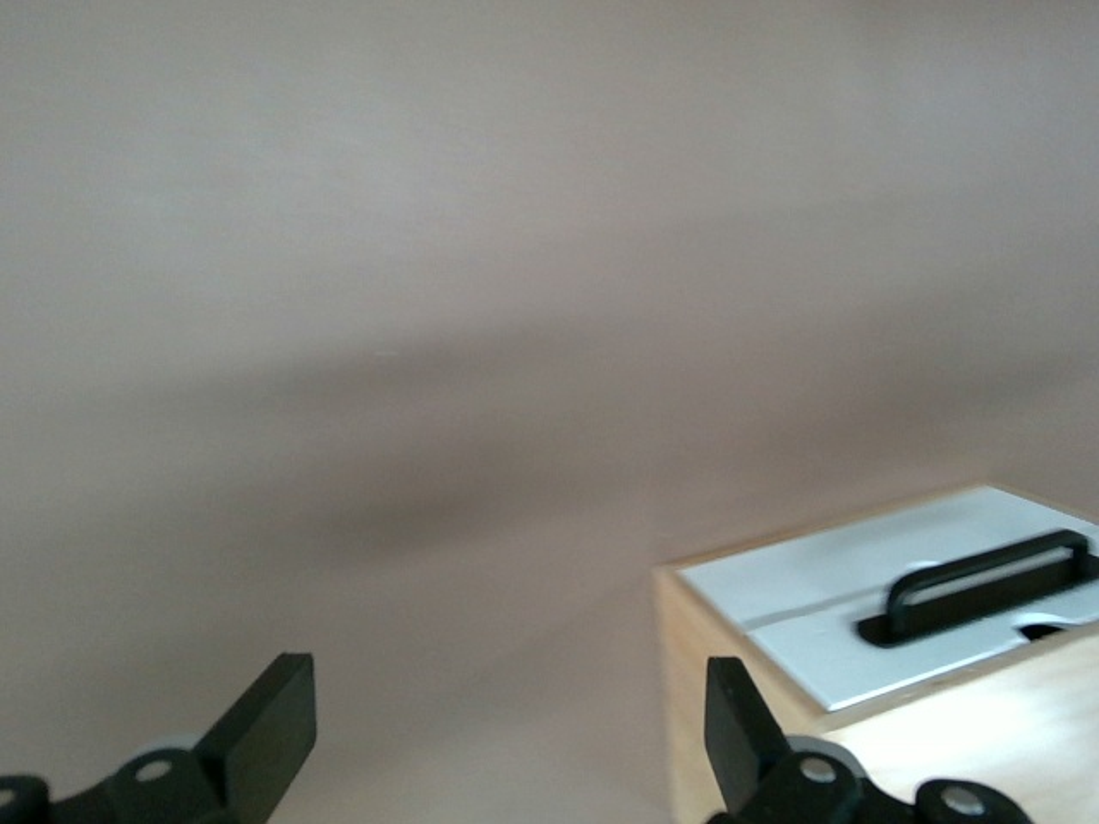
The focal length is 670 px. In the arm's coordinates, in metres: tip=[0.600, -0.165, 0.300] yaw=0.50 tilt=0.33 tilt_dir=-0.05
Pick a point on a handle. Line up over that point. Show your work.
Handle: pixel (988, 586)
Spot straight below the gripper: (411, 402)
Offset right in the picture ≈ 0.348 m
Offset up in the picture ≈ -0.118 m
Picture right, in the arm's axes = (cos(yaw), sin(yaw)) = (cos(0.50), sin(0.50)) = (0.878, 0.479)
Picture up, in the arm's axes = (-sin(yaw), cos(yaw)) = (-0.479, 0.878)
Move = offset right · picture right + offset up · picture up = 0.348 · (0.878, 0.479) + (-0.118) · (-0.479, 0.878) = (0.362, 0.063) m
New position = tip + move = (0.600, -0.165) + (0.362, 0.063) = (0.962, -0.102) m
Distance to move = √(0.362² + 0.063²) = 0.367 m
Lined up before moving (within 0.02 m)? 0.367 ≥ 0.02, so no
